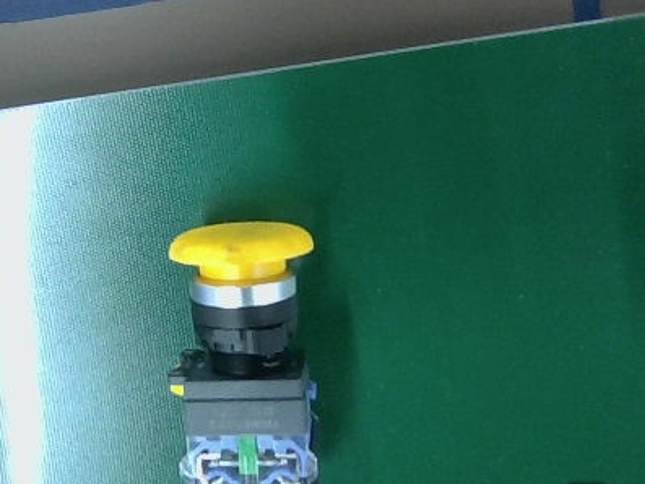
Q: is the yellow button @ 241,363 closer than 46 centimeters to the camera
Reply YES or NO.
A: YES.
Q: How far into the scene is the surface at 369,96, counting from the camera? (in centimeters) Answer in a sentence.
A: In camera coordinates, the surface at 369,96 has a depth of 21.6 centimeters.
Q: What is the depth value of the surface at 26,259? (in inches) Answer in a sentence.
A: The estimated depth of the surface at 26,259 from the camera is 8.8 inches.
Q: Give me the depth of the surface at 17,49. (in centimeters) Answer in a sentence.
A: In this image, the depth of the surface at 17,49 is roughly 28.3 centimeters.
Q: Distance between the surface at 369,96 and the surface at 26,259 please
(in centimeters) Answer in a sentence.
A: From the surface at 369,96 to the surface at 26,259 it is 11.4 centimeters.
